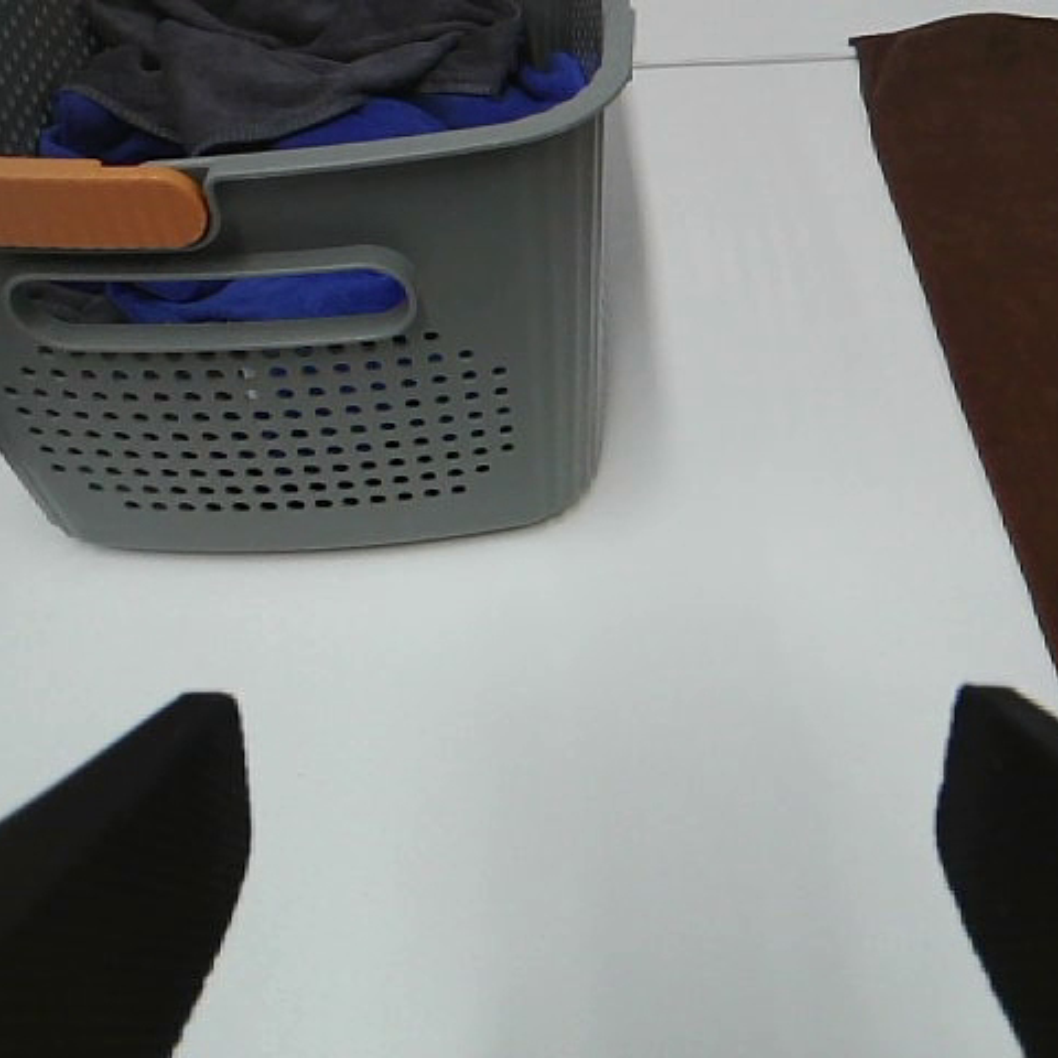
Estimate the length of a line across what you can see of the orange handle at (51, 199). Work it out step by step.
Physical span ≈ 2.6 cm
Opposite edges: (49, 250), (53, 160)
Span in pixels = sqrt((53 - 49)^2 + (250 - 160)^2) = 90 px
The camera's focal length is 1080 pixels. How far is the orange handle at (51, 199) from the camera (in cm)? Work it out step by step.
Distance from the camera = focal length * physical span / span in pixels = 1080 * 2.6 / 90 = 31.2 cm
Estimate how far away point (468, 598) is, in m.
0.429
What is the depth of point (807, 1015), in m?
0.327
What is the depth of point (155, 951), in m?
0.097
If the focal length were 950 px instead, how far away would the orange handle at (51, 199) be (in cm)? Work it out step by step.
Distance from the camera = focal length * physical span / span in pixels = 950 * 2.6 / 90 = 27.4 cm
